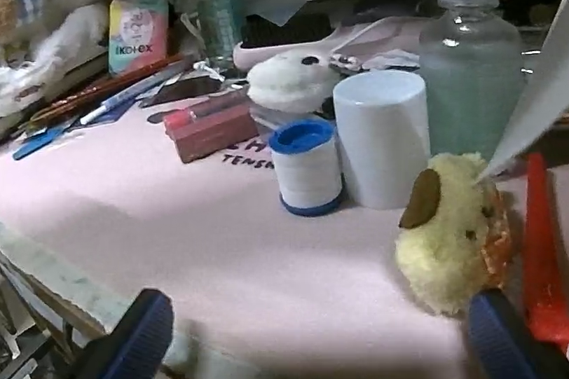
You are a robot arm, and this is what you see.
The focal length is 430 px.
**Question:** If you stood facing the lens, would the red clip be on your right compared to the blue-capped tape roll?
[1] no
[2] yes
**Answer:** [1] no

**Question:** Someone told to hand over the right one of the yellow plush toy and the red clip, as seen in this photo, gives the yellow plush toy. Was that wrong?
[1] yes
[2] no
**Answer:** [1] yes

**Question:** Reading the image from its left edge, does the white cylinder located at (382, 139) come later than the tissue pack?
[1] yes
[2] no
**Answer:** [1] yes

**Question:** A person faces the camera. To push the tissue pack toward the blue-capped tape roll, which way should they slide it, their left or right?
[1] left
[2] right
**Answer:** [1] left

**Question:** If the frame stays fixed, which way must the picture move to put the white cylinder located at (382, 139) in the centre, left or right?
[1] left
[2] right
**Answer:** [1] left

**Question:** If a point cloud filter discards everything beyond a cutoff distance, which of the tissue pack or the red clip could survive while the other is cut?
[1] the red clip
[2] the tissue pack
**Answer:** [1] the red clip

